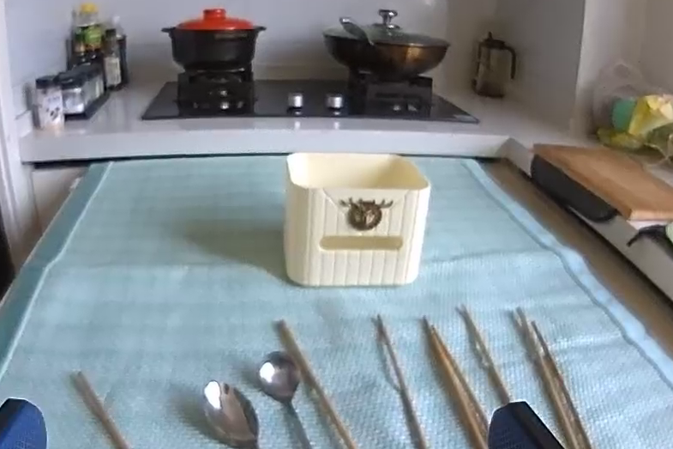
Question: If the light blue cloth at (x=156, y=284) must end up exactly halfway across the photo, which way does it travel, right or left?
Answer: Right.

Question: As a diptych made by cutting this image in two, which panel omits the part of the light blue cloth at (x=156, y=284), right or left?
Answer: Right.

